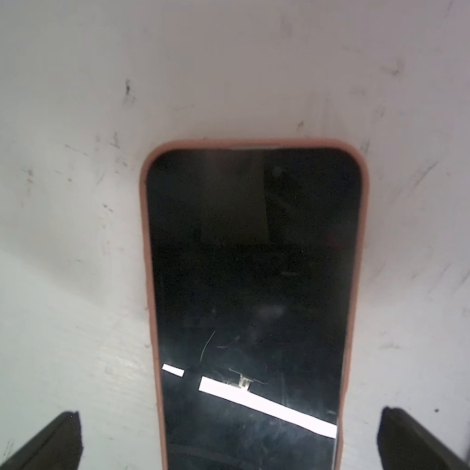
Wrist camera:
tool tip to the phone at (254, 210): 64mm.
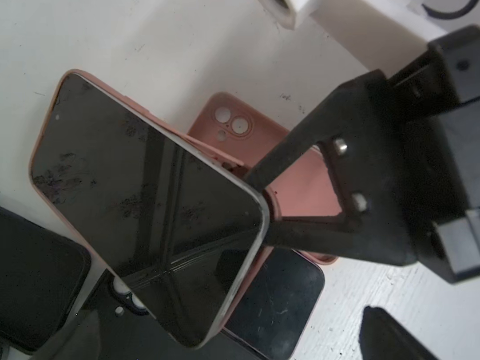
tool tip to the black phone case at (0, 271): 222mm.
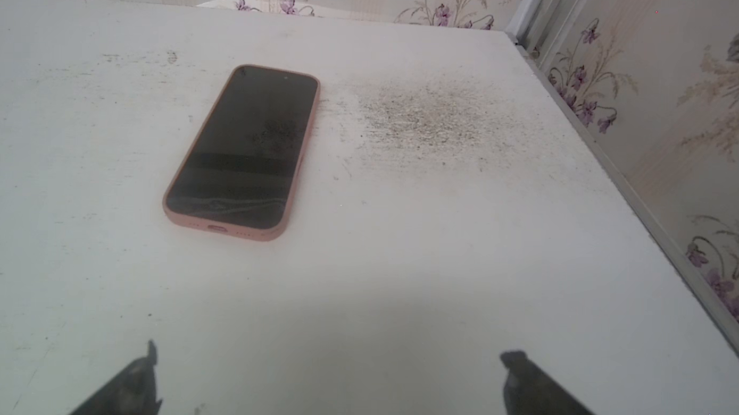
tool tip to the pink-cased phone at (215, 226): 136mm.
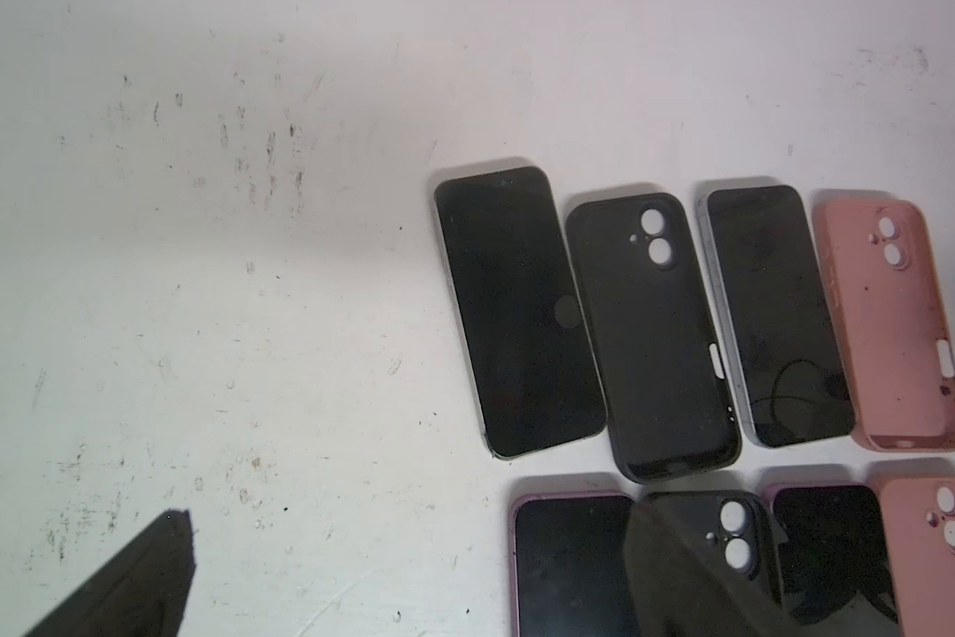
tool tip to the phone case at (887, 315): 377mm.
